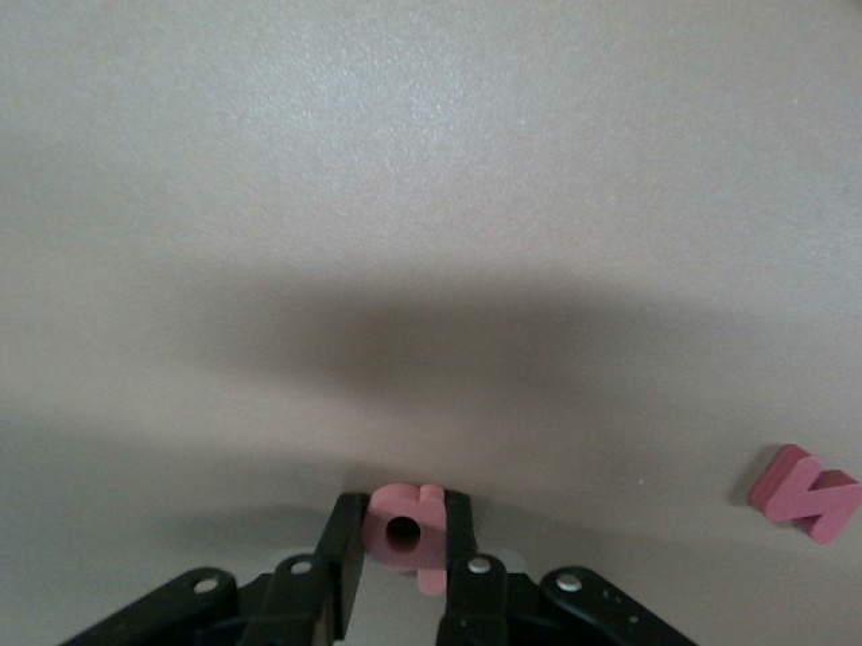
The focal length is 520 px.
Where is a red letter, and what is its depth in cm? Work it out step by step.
Pixel: (807, 491)
Edge pixels: (791, 522), (822, 467)
Size in the image = √((822 - 791)² + (522 - 467)²) = 63 px
Real size ≈ 1.8 cm
Depth = focal length × real size / size in the image = 520 × 1.8 / 63 = 14.9 cm
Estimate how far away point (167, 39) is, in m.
0.128
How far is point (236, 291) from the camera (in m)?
0.141
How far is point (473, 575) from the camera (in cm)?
11.4
